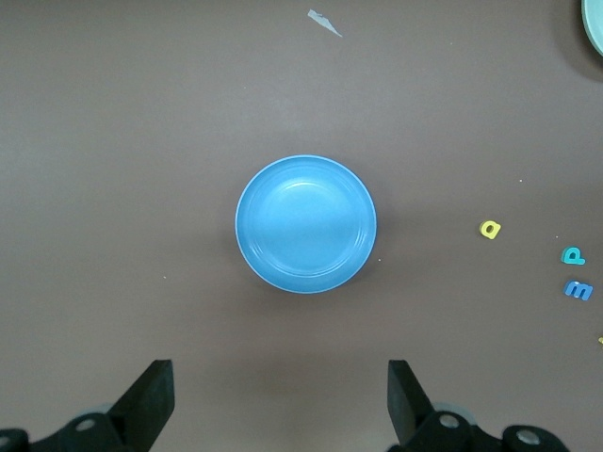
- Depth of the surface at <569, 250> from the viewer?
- Approximately 53.4 centimeters.
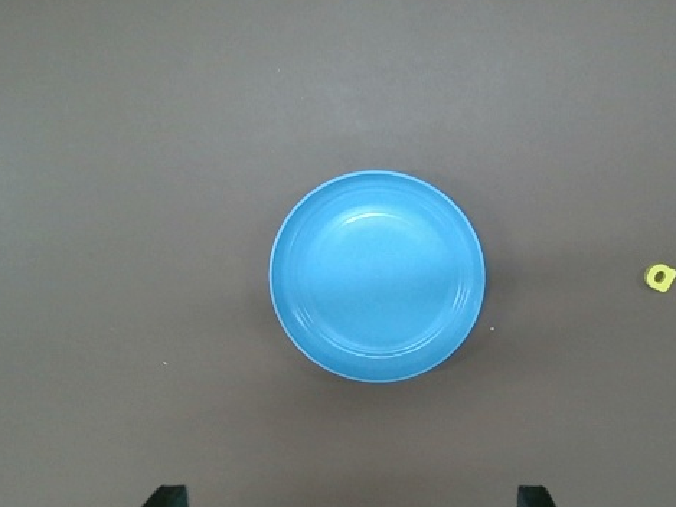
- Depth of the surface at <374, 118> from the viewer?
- Approximately 51.8 centimeters.
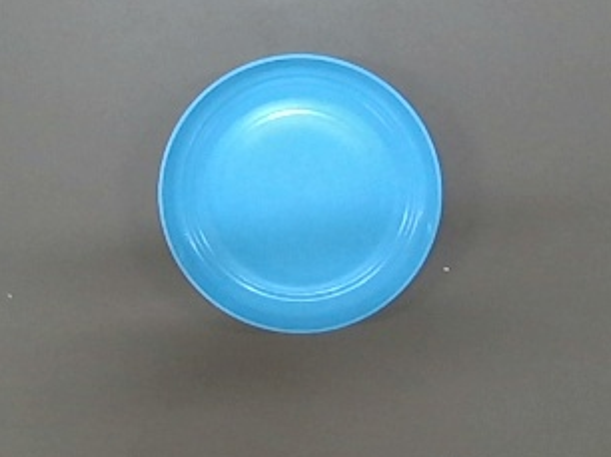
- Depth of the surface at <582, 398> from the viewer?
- Approximately 60.1 centimeters.
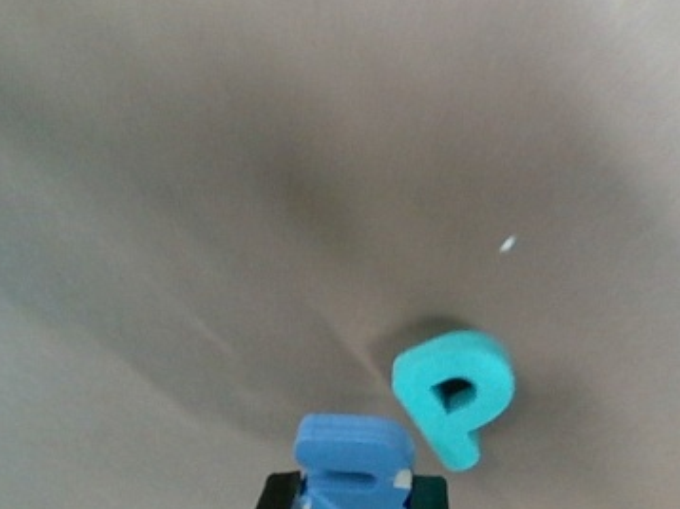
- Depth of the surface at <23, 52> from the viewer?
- Approximately 15.0 centimeters.
